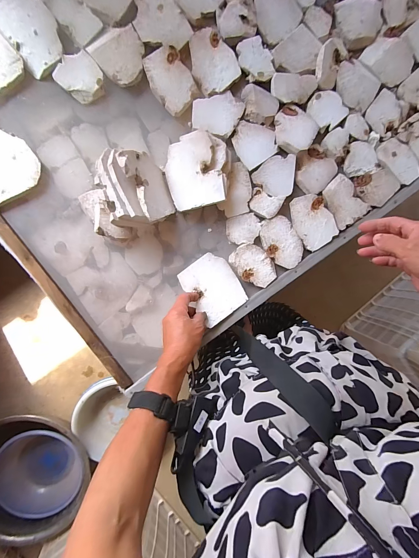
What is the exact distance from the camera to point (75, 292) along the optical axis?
520 millimetres

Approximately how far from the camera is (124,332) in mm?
538

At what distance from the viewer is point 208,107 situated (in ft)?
1.57

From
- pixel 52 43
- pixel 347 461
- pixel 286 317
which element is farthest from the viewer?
pixel 286 317

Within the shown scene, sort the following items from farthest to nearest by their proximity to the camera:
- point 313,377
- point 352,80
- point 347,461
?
point 352,80 > point 313,377 > point 347,461

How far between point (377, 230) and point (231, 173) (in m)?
0.26

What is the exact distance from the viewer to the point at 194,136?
0.46 m

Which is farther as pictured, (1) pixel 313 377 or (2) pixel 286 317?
(2) pixel 286 317

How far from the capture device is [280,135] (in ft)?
1.58

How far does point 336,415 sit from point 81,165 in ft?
1.81

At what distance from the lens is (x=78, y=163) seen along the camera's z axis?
50.2 centimetres

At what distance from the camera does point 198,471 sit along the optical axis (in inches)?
12.84

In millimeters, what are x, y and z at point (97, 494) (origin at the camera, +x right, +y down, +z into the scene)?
(-108, 208, 265)

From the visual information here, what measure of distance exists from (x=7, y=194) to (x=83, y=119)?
0.637ft

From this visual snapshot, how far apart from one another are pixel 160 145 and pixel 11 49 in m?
0.26

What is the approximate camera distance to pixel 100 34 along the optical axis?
455mm

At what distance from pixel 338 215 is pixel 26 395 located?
4.005ft

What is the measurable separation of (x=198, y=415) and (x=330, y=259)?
1.10m

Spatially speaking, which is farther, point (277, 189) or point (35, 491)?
point (35, 491)

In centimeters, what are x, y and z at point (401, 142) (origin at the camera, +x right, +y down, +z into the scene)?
(35.6, -25.5, 51.0)

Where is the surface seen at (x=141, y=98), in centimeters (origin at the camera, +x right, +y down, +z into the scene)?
(-12.1, -32.5, 49.2)

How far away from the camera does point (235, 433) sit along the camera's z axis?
0.32m

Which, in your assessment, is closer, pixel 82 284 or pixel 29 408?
pixel 82 284
